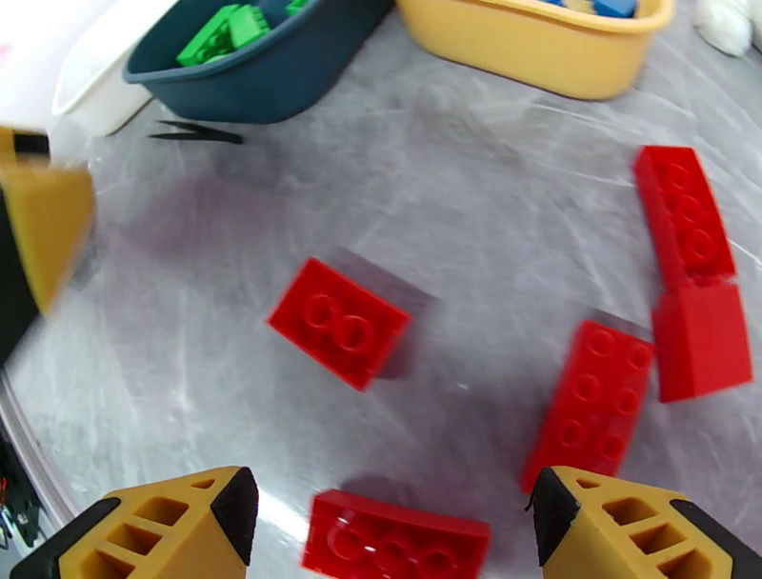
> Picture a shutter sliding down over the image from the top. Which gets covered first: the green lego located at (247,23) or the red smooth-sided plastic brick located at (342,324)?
the green lego
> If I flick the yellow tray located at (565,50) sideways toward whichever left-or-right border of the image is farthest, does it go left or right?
left
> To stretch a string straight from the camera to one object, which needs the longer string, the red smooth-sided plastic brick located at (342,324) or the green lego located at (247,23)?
the green lego
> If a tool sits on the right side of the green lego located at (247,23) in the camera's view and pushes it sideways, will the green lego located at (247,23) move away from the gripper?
yes
